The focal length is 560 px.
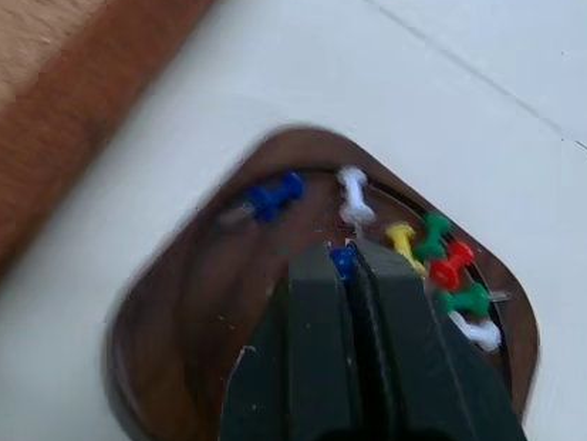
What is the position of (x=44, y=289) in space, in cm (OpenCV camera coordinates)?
(-4.9, 1.4, 10.8)

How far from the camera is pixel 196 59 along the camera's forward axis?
0.154 meters

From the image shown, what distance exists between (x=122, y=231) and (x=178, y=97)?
4.3 centimetres

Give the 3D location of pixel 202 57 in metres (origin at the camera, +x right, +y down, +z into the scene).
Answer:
(-0.026, -0.046, 0.156)

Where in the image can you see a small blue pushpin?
[340, 255]

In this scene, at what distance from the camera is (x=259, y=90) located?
0.161m

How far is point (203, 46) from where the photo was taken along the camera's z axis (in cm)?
15.8

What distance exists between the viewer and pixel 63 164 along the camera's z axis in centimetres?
10.8

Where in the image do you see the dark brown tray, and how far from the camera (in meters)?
(184,360), 0.107 meters

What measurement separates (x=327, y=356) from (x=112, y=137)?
0.089 metres

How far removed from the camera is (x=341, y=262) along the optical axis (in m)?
0.091

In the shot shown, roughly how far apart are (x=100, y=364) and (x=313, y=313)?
57 millimetres

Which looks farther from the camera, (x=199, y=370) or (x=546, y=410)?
(x=546, y=410)

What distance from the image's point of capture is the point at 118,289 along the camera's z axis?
0.116 m

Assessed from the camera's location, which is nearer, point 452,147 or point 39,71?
point 39,71

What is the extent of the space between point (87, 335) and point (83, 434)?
0.019m

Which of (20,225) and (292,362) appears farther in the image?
(20,225)

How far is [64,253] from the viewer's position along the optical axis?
0.371ft

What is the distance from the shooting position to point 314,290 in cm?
7.5
